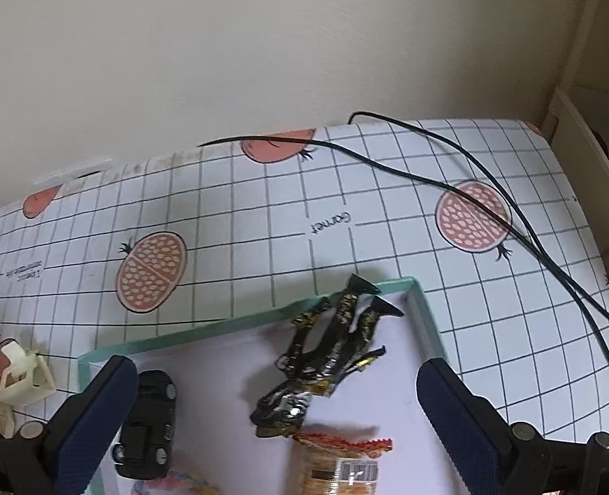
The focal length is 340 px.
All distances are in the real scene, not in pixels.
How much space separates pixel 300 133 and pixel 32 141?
360 millimetres

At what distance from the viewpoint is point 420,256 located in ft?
0.75

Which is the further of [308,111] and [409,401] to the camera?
[308,111]

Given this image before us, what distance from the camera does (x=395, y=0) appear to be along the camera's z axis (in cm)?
24.4

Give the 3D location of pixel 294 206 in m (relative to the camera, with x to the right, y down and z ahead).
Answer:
(-0.007, -0.032, 0.259)

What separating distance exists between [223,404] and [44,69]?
0.38m

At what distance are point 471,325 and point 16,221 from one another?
47.9 cm

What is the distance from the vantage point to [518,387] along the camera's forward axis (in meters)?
0.18

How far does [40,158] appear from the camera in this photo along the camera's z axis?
35.4 centimetres

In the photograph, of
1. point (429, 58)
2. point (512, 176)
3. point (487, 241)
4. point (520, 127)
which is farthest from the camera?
point (429, 58)

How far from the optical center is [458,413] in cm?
7.6

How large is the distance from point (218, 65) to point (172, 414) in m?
0.31

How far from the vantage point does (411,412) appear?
17.9 centimetres

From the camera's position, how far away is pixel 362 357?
0.615 ft

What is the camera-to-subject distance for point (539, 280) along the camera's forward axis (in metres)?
0.21

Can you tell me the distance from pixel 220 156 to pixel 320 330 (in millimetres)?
191

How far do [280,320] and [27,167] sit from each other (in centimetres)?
44.9

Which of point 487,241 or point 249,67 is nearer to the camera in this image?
point 487,241

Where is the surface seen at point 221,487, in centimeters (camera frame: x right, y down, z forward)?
(-4.8, 14.8, 16.5)

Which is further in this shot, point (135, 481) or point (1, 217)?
point (1, 217)

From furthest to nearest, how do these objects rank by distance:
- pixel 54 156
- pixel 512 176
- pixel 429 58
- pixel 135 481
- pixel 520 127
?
pixel 54 156 → pixel 429 58 → pixel 520 127 → pixel 512 176 → pixel 135 481

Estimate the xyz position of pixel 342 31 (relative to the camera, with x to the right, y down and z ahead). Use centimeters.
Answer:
(4.1, -20.7, 27.6)

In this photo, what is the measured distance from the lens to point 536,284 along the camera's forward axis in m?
0.21
